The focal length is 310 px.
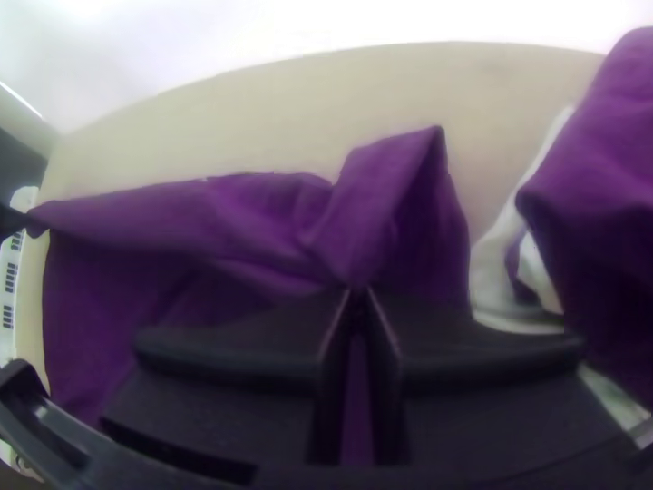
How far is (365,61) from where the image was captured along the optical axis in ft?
0.878

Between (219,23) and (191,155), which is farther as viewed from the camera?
(219,23)

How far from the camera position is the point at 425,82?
0.241 meters

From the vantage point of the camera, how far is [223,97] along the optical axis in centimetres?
31.9

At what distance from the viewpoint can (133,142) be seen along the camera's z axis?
1.195 feet

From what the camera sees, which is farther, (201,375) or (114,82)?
(114,82)

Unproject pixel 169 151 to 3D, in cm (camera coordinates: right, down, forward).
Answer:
(-19.1, -10.4, 32.7)

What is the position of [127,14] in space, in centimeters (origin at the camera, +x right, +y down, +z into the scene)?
(-35.2, -36.1, 32.9)

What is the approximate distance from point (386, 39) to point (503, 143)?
17.8 centimetres

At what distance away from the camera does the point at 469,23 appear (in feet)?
0.835

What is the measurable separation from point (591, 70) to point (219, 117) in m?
0.403

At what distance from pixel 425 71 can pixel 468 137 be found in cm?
8.3

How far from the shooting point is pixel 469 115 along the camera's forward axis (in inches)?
8.69

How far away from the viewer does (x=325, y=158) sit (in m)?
0.254

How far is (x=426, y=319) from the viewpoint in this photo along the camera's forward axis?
0.062 meters

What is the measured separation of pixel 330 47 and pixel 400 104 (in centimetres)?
14.2

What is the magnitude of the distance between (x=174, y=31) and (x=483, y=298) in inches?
21.88

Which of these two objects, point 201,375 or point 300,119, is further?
point 300,119

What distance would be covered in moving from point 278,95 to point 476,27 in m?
0.232

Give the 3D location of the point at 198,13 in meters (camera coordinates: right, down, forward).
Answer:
(-0.209, -0.337, 0.344)

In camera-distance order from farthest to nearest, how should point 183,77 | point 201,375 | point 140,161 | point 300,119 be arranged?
point 183,77, point 140,161, point 300,119, point 201,375

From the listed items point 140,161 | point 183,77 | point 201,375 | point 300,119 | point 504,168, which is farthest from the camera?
point 183,77

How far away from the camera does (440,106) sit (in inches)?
9.10
